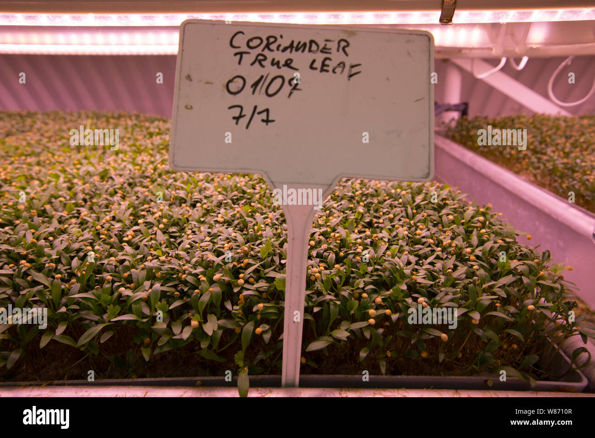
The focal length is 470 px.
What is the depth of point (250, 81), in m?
0.190
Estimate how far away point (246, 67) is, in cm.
19.2
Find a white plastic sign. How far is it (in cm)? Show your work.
Position in the image: (303, 118)
Edges: (172, 121), (431, 118)
Apparent size = √((431 - 172)² + (121 - 118)²) = 259 px
Physical size ≈ 10.5 cm
Distance from the camera = focal length × physical size / apparent size = 470 × 10.5 / 259 = 19.1 cm
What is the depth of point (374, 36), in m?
0.194
